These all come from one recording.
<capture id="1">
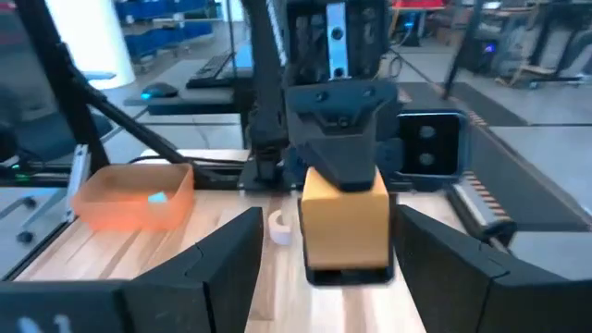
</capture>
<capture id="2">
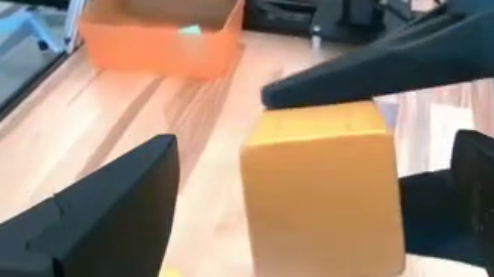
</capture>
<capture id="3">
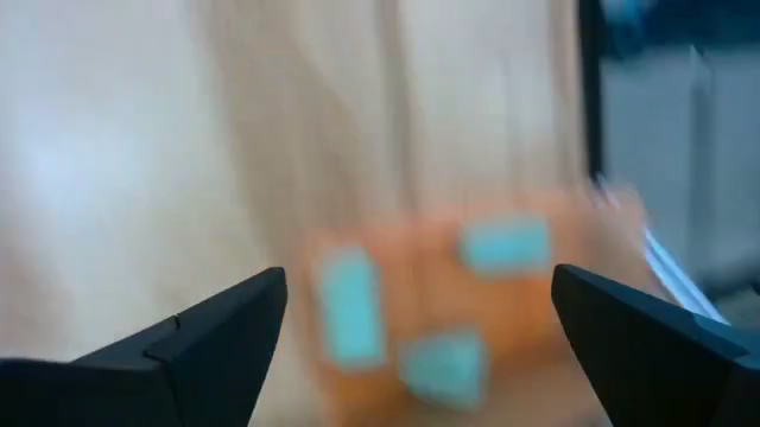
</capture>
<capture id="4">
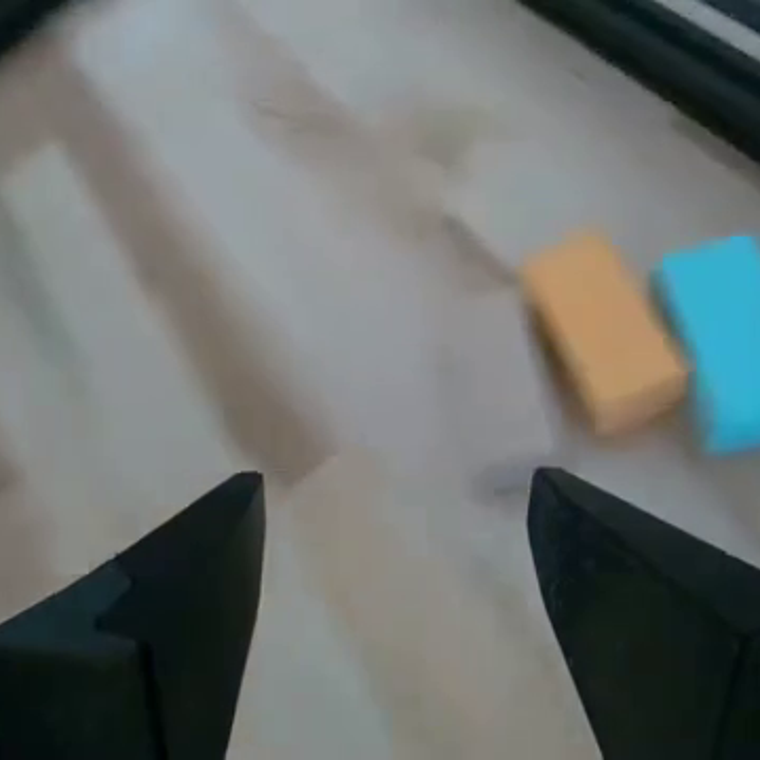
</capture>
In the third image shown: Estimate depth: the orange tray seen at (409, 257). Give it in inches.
9.1 inches or so.
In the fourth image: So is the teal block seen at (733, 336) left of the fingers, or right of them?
From what I can see, right.
